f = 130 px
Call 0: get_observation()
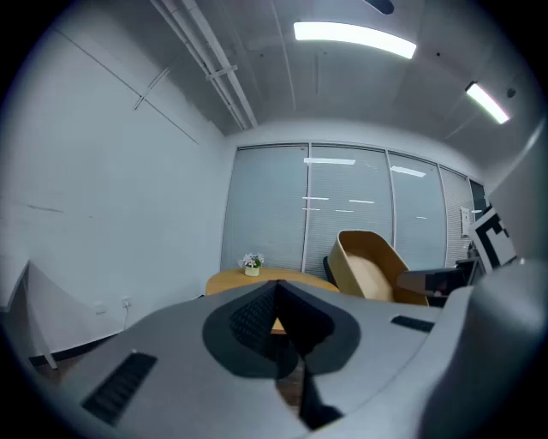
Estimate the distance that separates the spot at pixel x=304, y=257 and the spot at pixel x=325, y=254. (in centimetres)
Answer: 24cm
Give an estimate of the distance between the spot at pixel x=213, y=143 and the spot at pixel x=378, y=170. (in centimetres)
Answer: 214cm
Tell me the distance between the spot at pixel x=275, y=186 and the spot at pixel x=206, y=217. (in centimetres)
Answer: 90cm
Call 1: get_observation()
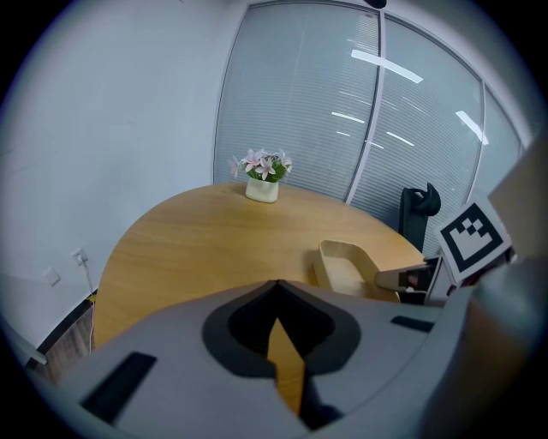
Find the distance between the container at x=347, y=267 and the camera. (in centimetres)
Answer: 23cm
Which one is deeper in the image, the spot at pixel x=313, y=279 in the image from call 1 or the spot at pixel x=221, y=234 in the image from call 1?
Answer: the spot at pixel x=221, y=234 in the image from call 1
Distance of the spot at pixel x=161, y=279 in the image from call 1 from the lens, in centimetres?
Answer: 13cm
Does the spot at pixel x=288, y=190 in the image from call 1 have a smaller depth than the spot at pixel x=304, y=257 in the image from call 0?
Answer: yes
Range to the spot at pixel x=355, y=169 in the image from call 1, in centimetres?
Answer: 68cm
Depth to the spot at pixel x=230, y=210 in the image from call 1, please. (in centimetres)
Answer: 35cm
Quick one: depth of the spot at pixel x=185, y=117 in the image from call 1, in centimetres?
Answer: 61cm
